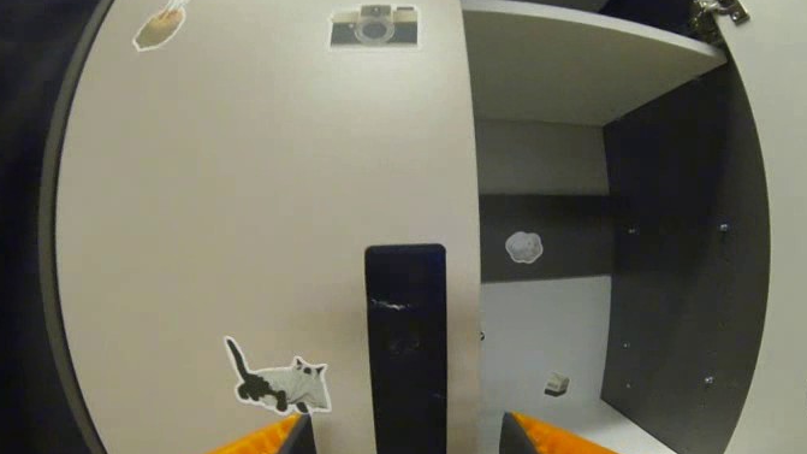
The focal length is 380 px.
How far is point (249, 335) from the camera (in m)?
0.163
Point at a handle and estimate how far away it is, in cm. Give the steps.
Position in the image: (407, 377)
Endpoints: (370, 379), (447, 378)
Size in the image = √((447 - 370)² + (379 - 378)²) = 77 px
Actual size ≈ 2.8 cm
Depth = focal length × actual size / size in the image = 380 × 2.8 / 77 = 13.8 cm
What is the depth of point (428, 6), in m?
0.159
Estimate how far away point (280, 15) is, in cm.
15.9
